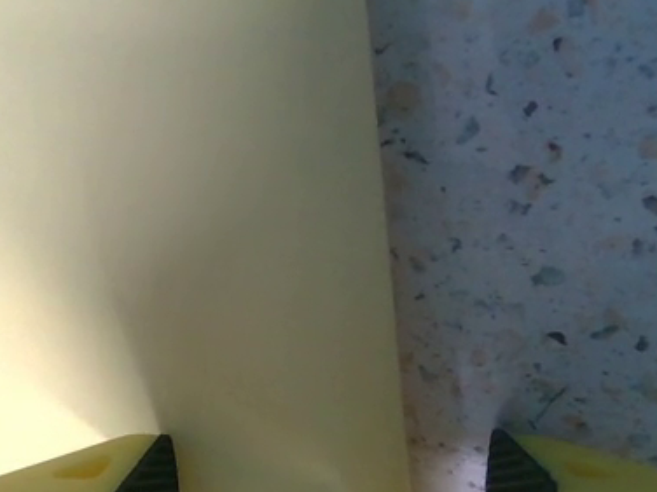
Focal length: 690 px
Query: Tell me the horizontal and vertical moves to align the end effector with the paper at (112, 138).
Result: 3.2 centimetres to the left and 3.8 centimetres up
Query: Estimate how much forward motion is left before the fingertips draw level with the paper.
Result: about 2.5 centimetres
